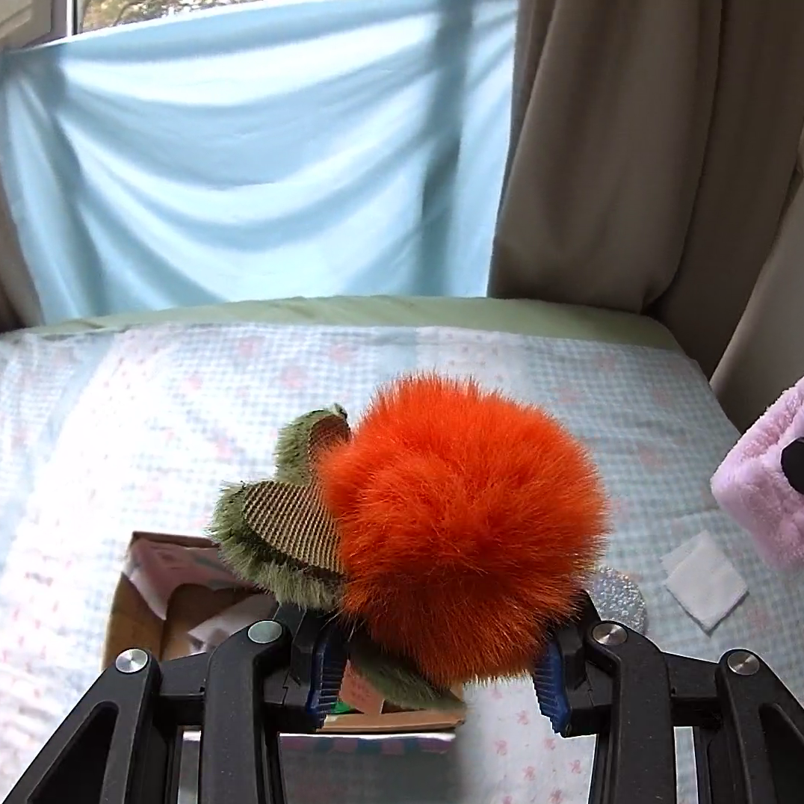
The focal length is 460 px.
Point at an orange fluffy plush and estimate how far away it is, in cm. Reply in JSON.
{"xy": [465, 503], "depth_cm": 8.1}
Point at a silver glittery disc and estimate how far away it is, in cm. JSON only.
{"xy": [619, 601], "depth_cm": 45.4}
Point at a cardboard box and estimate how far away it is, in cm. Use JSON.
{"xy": [175, 581], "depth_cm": 42.7}
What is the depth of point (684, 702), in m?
0.063
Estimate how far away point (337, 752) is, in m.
0.348
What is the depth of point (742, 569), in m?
0.495
